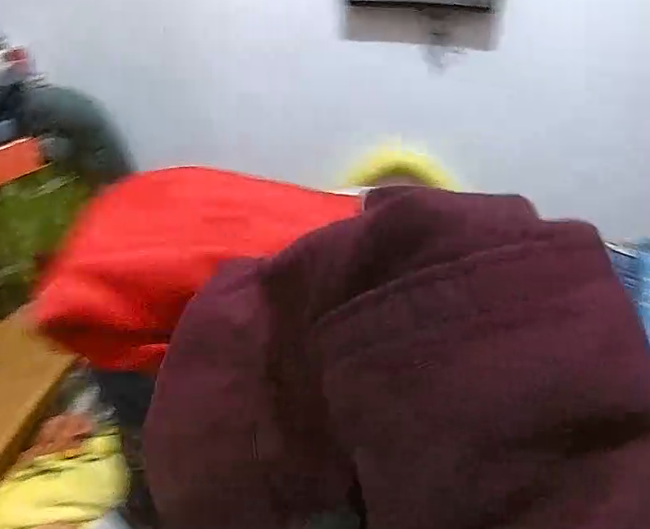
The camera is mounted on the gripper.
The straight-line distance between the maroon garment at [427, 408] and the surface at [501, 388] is 0.012m.
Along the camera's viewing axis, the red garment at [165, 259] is 0.286m out.
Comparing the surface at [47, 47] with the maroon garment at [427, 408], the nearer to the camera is the maroon garment at [427, 408].
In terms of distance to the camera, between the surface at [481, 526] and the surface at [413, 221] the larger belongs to the surface at [413, 221].
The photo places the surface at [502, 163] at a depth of 1.332m.
